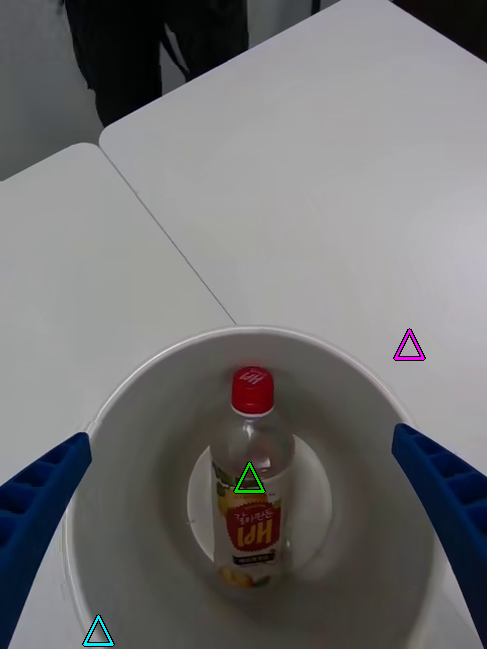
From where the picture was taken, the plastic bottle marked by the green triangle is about 29.3 centimetres away.
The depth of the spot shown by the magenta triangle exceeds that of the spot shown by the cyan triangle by 28.4 centimetres.
